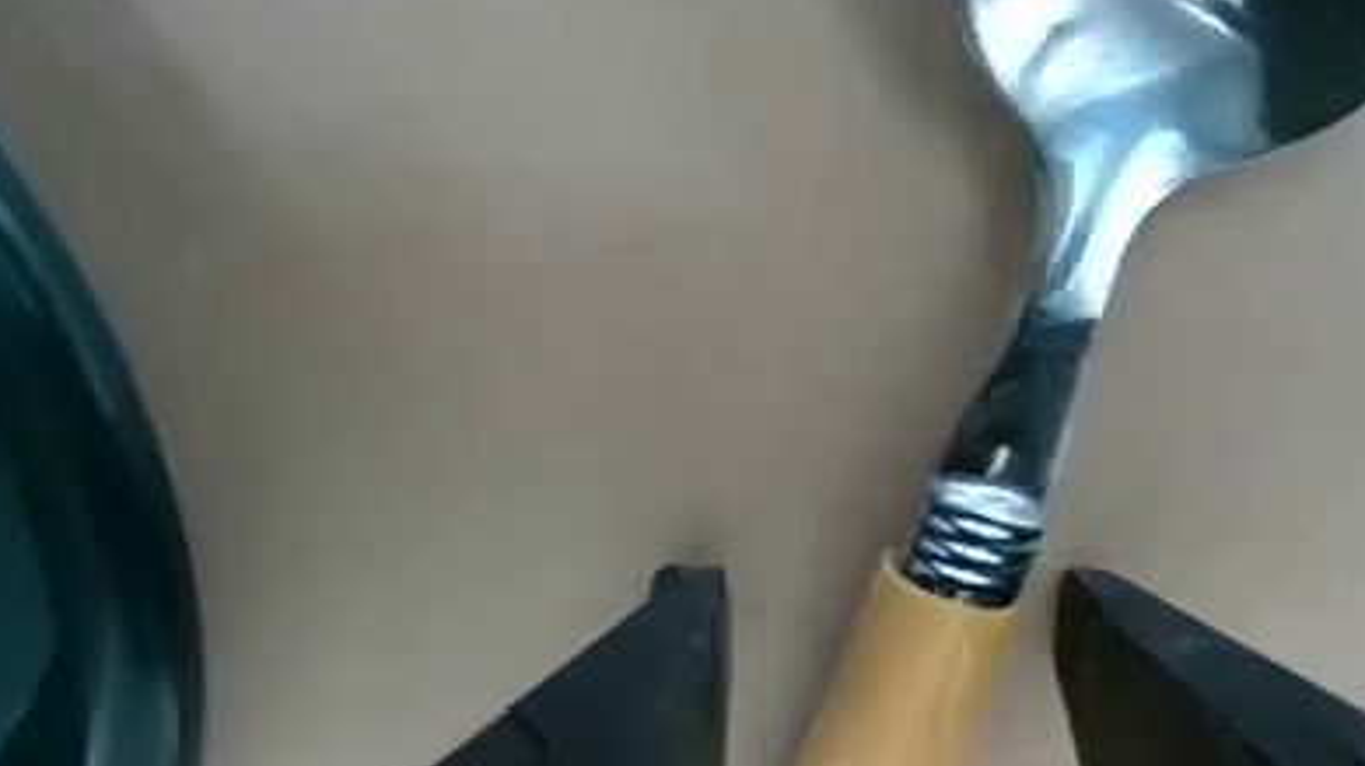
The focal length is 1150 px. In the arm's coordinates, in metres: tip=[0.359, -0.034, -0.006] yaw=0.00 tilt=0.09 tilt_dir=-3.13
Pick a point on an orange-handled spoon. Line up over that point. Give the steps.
Orange-handled spoon: pixel (925, 687)
Spot straight below the gripper: (931, 637)
Gap right in the image ≈ -0.001 m
Gap up in the image ≈ 0.002 m
Image right, in the arm's axes = (cos(yaw), sin(yaw)) = (cos(0.00), sin(0.00)) = (1.000, 0.000)
Image up, in the arm's axes = (-sin(yaw), cos(yaw)) = (0.000, 1.000)
Move = gap right × image right + gap up × image up = -0.001 × (1.000, 0.000) + 0.002 × (0.000, 1.000) = (-0.001, 0.002) m
Goal = tip + move = (0.359, -0.034) + (-0.001, 0.002) = (0.358, -0.032) m
Length of the move = √((-0.001)² + 0.002²) = 0.002 m
Lined up to begin with (within 0.02 m)? 0.002 < 0.02, so yes
